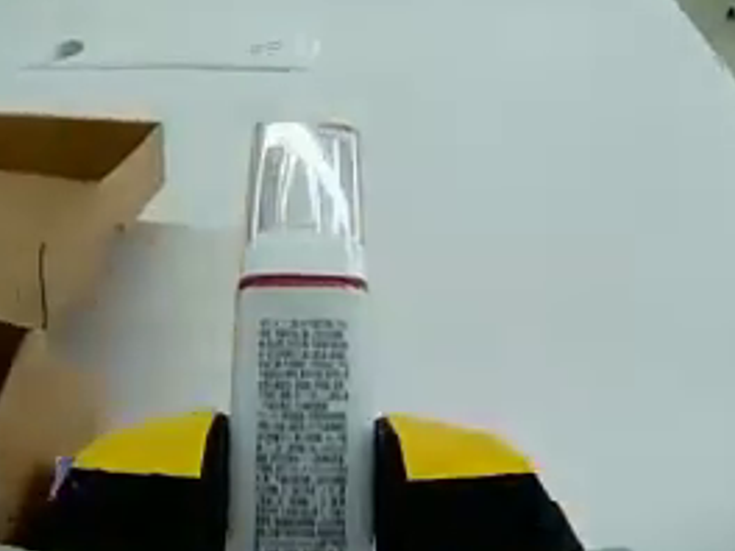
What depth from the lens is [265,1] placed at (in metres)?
0.55

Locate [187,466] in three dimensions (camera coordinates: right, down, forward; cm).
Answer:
(-2.7, 3.1, 8.8)

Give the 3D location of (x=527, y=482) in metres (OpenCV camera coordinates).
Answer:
(0.026, 0.034, 0.089)

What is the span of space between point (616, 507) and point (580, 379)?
7.4 cm

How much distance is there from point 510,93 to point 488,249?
6.67 inches

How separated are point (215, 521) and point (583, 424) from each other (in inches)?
9.57

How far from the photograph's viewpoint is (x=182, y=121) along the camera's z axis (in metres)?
0.43

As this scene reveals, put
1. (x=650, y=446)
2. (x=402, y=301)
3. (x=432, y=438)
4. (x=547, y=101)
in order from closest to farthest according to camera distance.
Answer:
(x=432, y=438) < (x=650, y=446) < (x=402, y=301) < (x=547, y=101)

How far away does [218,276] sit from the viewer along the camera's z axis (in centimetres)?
33.2

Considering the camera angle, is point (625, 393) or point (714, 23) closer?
point (625, 393)

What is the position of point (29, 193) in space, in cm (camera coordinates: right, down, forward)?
(-18.6, -4.0, 28.6)

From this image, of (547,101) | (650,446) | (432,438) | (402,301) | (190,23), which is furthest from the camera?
(190,23)

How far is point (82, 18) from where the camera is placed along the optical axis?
1.756 ft

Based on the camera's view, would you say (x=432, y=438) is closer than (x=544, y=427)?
Yes

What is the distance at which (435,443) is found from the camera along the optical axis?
0.332 ft

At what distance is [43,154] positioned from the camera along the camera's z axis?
0.955ft

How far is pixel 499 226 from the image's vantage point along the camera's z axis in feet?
1.21

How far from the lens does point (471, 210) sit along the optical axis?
14.85 inches

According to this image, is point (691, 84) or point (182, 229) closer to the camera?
point (182, 229)

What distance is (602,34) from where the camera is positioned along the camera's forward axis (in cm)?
52.2

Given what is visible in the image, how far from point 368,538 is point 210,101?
0.41 metres

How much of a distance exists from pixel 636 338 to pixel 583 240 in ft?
0.25

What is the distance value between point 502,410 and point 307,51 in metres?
0.35
